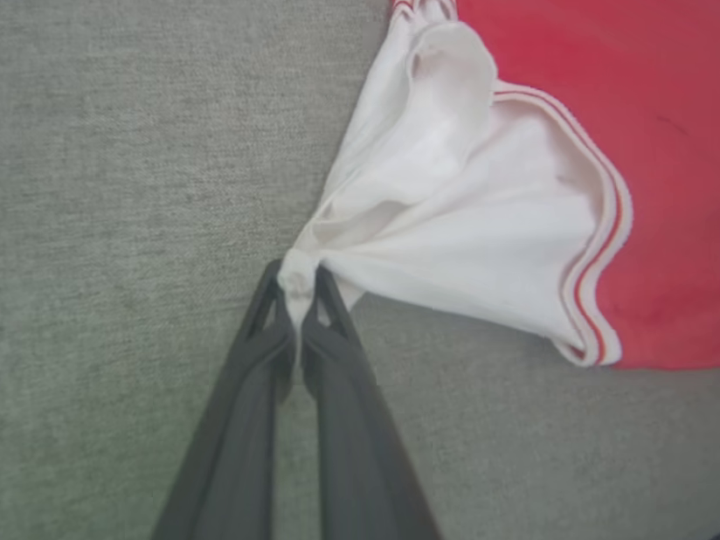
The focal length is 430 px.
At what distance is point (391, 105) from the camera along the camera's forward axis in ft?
0.470

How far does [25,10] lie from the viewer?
12.4cm

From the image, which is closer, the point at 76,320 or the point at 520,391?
the point at 76,320

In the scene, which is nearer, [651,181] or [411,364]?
[411,364]

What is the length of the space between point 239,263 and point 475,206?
0.073m

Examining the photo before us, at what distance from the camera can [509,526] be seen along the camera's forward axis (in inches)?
5.13

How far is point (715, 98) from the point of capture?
0.214 m

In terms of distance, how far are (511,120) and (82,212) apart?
0.467 ft

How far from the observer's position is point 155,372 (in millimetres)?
108

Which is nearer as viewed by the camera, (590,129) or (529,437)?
(529,437)

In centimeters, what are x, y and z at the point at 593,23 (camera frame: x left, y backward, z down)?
(-11.3, -20.5, -11.9)

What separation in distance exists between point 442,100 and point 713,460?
0.508 ft

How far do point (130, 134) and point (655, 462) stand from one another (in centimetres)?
19.9

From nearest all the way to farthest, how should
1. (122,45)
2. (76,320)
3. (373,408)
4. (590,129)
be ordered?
(373,408), (76,320), (122,45), (590,129)

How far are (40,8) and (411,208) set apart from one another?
0.465 ft

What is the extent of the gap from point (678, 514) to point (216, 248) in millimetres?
170

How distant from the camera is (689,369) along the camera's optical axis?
16.3 centimetres

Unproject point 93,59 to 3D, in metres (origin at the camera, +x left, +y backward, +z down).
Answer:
(0.086, -0.125, -0.068)

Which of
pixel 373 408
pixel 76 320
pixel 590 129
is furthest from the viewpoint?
pixel 590 129

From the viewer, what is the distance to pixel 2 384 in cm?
9.7

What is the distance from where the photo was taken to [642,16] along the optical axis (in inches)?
8.69

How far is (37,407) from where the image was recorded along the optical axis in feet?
0.323

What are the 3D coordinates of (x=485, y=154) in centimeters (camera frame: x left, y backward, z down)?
(-4.1, -14.2, -3.8)
